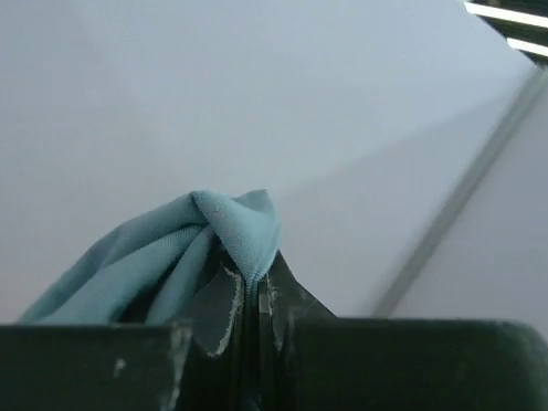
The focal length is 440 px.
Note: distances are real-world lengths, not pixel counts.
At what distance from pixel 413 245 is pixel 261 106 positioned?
55.5 centimetres

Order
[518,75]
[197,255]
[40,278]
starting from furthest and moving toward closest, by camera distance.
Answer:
[518,75] → [40,278] → [197,255]

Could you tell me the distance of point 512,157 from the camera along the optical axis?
0.97 meters

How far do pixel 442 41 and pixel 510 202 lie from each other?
40.6 centimetres

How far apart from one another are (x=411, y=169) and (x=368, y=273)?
27.2 centimetres

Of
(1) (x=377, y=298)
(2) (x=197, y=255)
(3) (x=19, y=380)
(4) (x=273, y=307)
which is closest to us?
(3) (x=19, y=380)

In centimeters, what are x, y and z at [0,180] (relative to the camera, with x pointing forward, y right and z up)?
(58.6, -37.8, 3.4)

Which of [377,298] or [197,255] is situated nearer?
[197,255]

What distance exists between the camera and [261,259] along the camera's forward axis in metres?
0.12

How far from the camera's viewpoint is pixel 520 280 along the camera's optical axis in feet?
2.96

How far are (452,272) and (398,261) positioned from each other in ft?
0.41

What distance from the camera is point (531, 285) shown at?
0.88 m

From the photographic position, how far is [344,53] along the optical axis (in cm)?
69.5

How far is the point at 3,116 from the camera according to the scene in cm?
54.6

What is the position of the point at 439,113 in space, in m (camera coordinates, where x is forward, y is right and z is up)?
(0.853, 0.325, 0.182)

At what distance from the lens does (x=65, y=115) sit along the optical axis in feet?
1.89

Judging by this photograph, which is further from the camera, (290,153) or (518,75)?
(518,75)

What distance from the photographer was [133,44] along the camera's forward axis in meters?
0.56

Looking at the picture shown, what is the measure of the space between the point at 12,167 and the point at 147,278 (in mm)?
555

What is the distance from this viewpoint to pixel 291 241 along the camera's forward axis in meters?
0.87

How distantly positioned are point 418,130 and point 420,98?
6.8 cm

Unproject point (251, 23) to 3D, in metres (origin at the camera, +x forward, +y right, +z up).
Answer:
(0.611, -0.032, 0.259)

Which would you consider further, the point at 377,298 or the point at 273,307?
the point at 377,298
